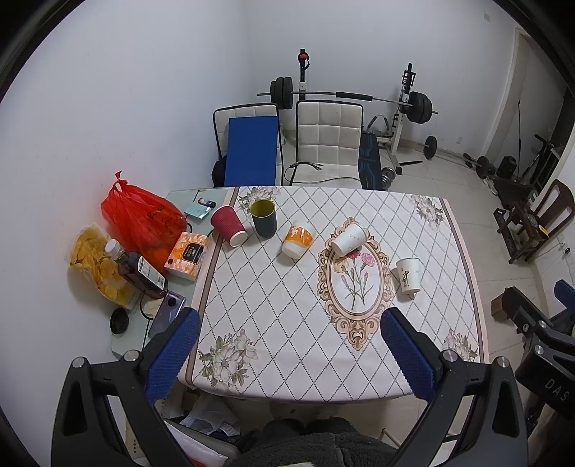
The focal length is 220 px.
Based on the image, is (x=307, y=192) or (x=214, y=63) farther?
(x=214, y=63)

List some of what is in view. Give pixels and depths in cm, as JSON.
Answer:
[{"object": "phone", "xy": [166, 312], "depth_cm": 53.4}, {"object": "brown bottle", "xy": [138, 271], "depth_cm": 45.2}, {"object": "tissue box", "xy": [187, 255], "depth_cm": 58.6}, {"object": "red plastic bag", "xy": [140, 219], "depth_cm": 52.7}]

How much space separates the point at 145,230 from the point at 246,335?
407mm

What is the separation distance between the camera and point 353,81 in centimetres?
166.7

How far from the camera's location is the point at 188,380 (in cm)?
43.6

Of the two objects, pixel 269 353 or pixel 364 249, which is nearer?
pixel 269 353

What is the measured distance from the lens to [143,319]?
0.528 m

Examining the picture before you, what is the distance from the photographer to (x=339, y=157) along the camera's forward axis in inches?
51.01

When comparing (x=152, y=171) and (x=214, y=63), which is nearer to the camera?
(x=152, y=171)

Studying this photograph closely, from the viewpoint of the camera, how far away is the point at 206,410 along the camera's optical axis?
2.665ft

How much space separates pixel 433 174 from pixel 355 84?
4.138 feet

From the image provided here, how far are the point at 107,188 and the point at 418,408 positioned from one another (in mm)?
1737

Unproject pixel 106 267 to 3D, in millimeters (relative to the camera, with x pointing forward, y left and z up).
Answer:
(428, 475, -62)

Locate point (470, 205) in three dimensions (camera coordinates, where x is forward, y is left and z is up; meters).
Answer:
(1.677, -1.864, 0.392)

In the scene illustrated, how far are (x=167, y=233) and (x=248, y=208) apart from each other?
285 millimetres

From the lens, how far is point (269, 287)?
577mm

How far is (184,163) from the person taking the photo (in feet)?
3.044

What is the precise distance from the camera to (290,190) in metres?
0.781
